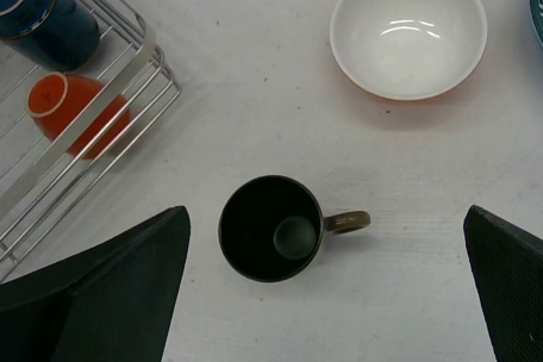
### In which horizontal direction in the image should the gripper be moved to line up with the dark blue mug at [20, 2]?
Left.

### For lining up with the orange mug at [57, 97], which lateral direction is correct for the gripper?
Left.

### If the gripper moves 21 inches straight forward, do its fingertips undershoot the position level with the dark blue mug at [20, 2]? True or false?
False.

